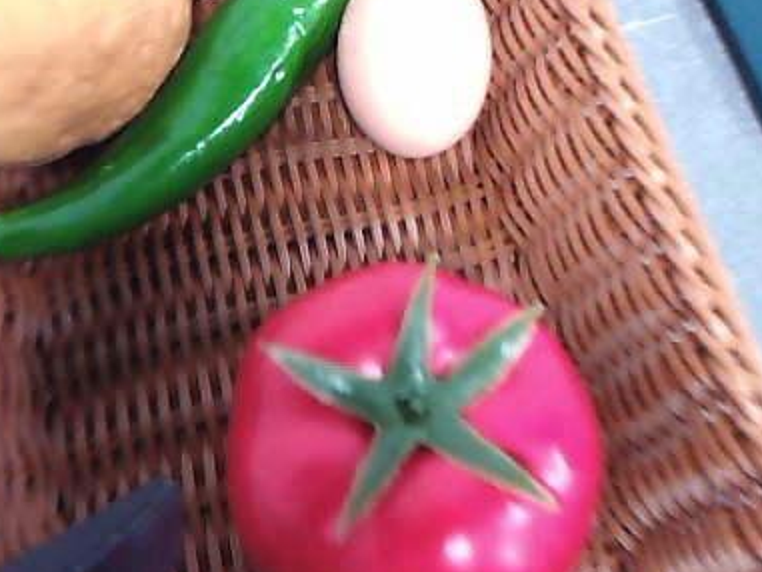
<question>After mirroring the image horizontally, which of the two has the larger x coordinate, the green pepper at (269, 37) or the glossy red tomato at (451, 553)?</question>
<answer>the green pepper</answer>
<question>If pixels are streamed from the bottom row upward, does the green pepper at (269, 37) arrive before the glossy red tomato at (451, 553)?</question>
<answer>no</answer>
<question>In a copy of this image mirrored top-to-bottom, is the green pepper at (269, 37) to the left or right of the glossy red tomato at (451, 553)?</question>
<answer>left</answer>
